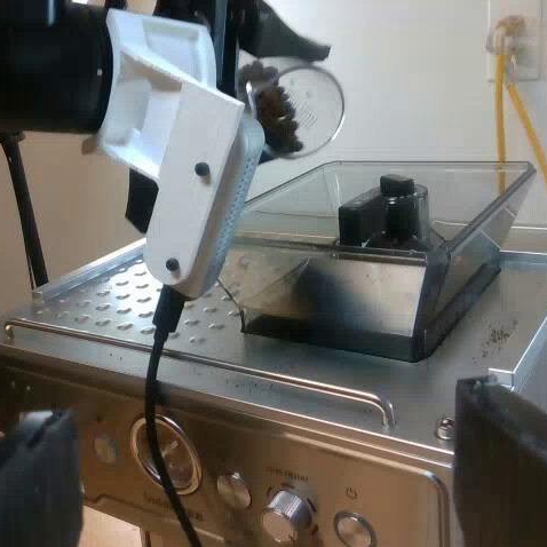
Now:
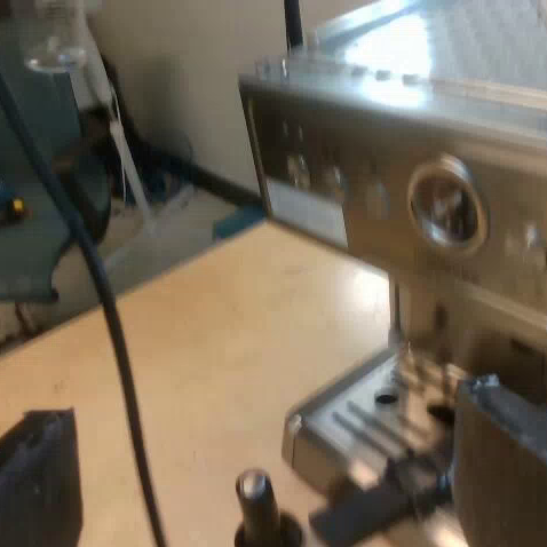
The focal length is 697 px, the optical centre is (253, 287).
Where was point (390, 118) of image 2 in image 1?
[108, 379]
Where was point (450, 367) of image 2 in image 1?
out of view
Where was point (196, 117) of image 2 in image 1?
out of view
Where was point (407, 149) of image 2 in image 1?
[126, 405]
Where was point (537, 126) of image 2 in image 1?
[225, 385]
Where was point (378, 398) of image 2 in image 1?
out of view
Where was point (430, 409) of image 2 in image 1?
out of view
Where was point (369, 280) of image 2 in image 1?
hidden
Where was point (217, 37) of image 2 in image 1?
out of view
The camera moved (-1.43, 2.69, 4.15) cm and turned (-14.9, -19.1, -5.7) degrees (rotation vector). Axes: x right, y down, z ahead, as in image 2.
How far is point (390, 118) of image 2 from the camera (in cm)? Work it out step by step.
Same point in image 1: (108, 379)
Lens distortion: small
Without the rotation = (108, 379) rotated by (14.9, 19.1, 5.7) degrees = (345, 192)
Disparity in y = 192 - 118 = 74 px
Pixels from centre = 192 - 287 = -95 px
Depth = (focal length * move down - pixels from centre * move ahead) / disparity = (697 * 2.69 - (-95) * 4.15) / 74 = (1874.93 - (-394.25)) / 74 = 2269.18 / 74 = 30.7 cm
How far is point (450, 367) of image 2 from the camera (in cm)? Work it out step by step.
Same point in image 1: out of view, so can't triangulate
Depth by eye ~ 54.6 cm
